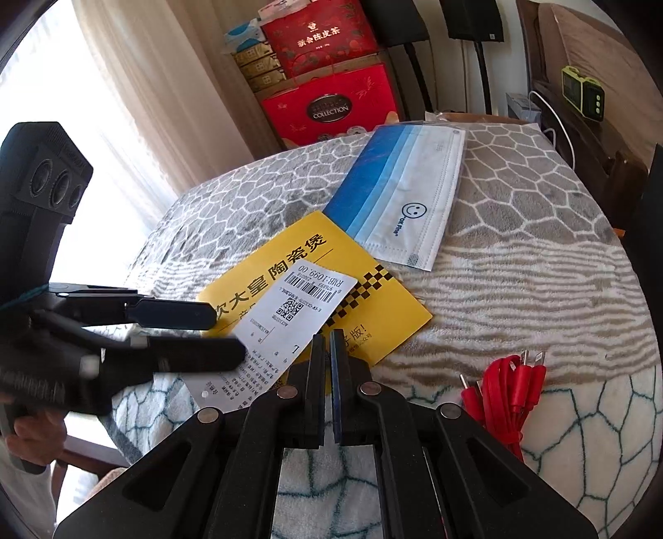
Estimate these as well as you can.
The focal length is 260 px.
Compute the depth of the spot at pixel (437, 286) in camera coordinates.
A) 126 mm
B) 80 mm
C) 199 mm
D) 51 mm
A
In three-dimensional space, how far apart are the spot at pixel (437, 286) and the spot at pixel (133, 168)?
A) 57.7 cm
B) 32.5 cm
A
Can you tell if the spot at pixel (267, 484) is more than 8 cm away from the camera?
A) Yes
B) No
B
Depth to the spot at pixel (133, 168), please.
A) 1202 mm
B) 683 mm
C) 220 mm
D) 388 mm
D
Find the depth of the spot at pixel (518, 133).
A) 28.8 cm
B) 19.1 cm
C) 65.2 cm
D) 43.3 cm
B
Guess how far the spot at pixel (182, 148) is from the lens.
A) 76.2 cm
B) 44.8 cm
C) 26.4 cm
B
